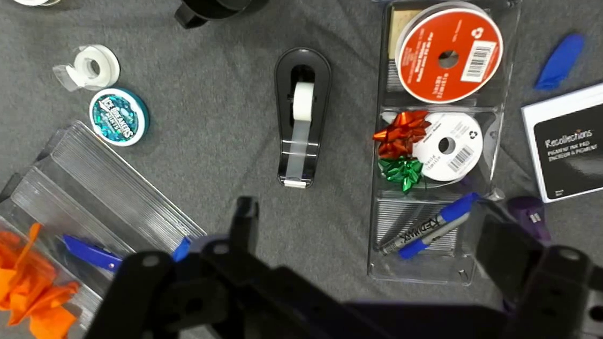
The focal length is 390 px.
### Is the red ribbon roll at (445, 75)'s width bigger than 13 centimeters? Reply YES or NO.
NO.

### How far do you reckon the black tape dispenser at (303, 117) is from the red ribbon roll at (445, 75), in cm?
Approximately 15.5 centimeters.

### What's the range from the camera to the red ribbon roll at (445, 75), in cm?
Approximately 40.7 centimeters.

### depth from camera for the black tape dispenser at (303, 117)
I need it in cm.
Approximately 43.9 centimeters.

